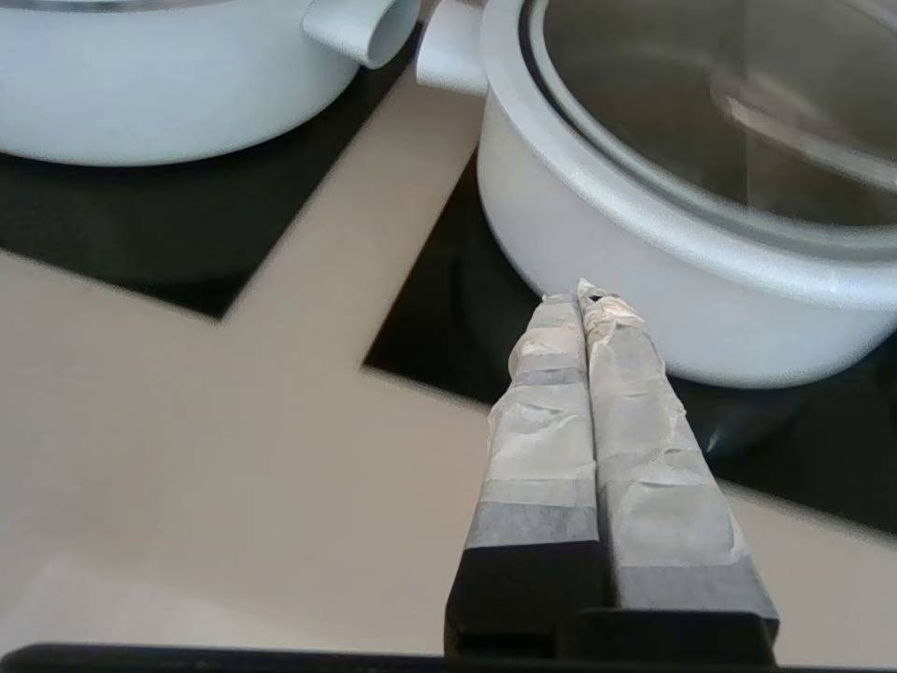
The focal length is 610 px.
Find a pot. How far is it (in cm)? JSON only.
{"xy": [92, 82], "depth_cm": 32.1}
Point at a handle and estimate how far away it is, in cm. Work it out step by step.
Position in the image: (363, 35)
Opposite edges: (307, 34), (410, 34)
Apparent span = 410 - 307 = 103 px
True span ≈ 6.6 cm
Distance = focal length · true span / apparent span = 610 · 6.6 / 103 = 39.1 cm
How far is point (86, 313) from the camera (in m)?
0.32
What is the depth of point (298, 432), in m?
0.32
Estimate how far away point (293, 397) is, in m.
0.32
